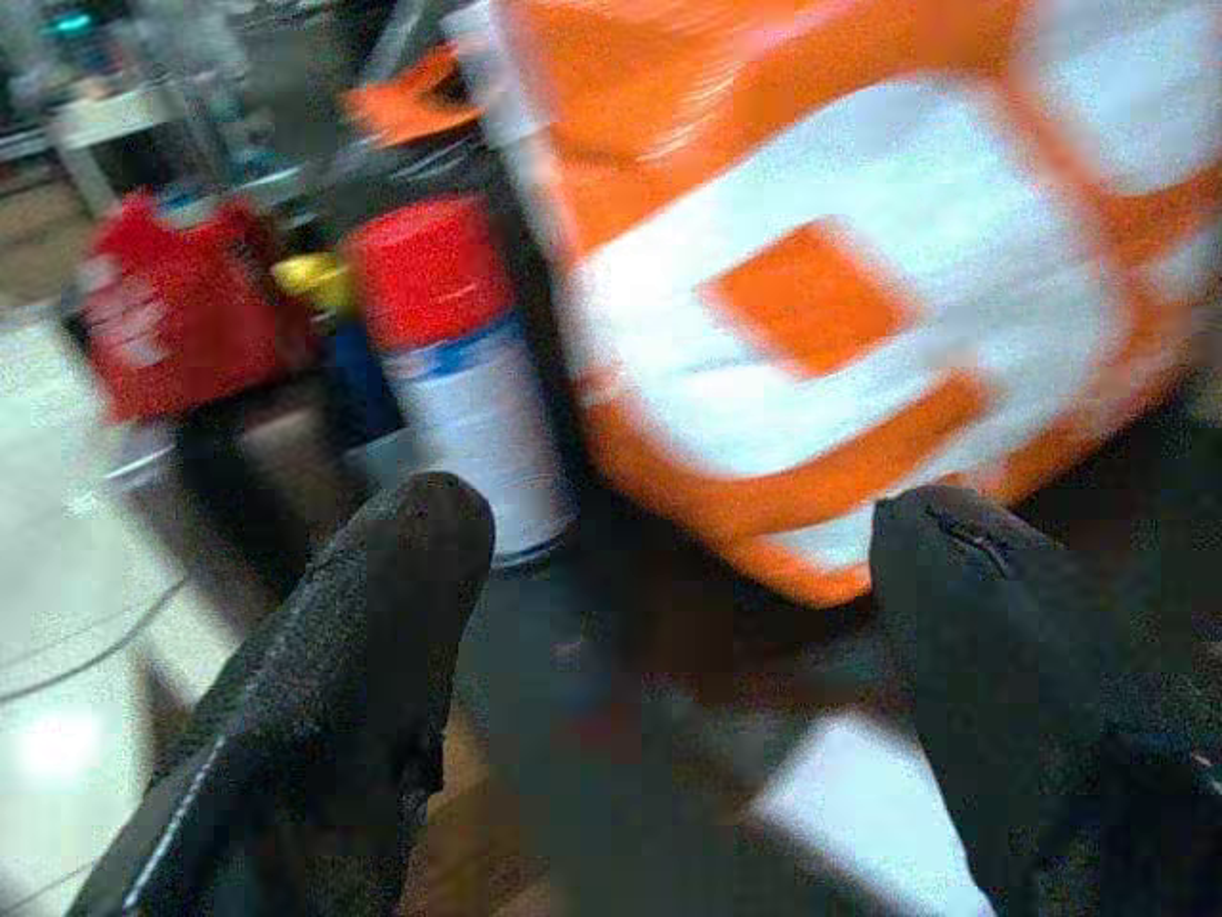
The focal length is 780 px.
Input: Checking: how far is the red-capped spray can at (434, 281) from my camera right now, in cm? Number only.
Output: 33.7
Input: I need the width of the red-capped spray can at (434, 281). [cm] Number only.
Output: 6.6
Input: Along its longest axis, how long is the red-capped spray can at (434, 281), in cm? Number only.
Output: 19.8
